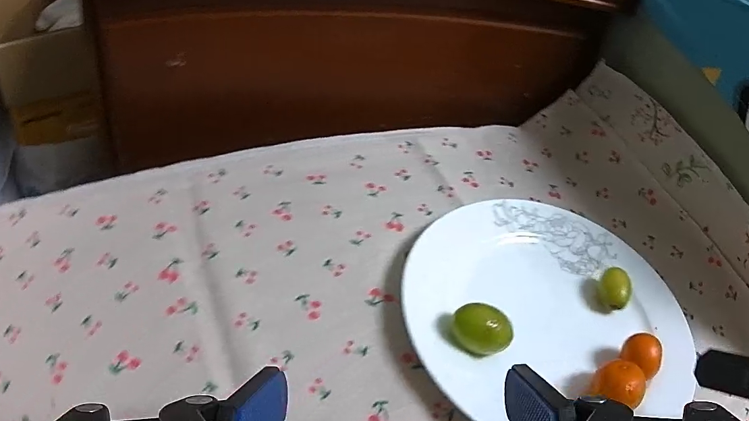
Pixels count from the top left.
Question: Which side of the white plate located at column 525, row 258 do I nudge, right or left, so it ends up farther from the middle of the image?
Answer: left

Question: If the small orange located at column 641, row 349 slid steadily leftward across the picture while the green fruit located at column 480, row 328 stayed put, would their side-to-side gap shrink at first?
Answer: yes

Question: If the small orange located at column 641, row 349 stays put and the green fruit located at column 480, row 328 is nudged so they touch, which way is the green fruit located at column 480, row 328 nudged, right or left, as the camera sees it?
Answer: right

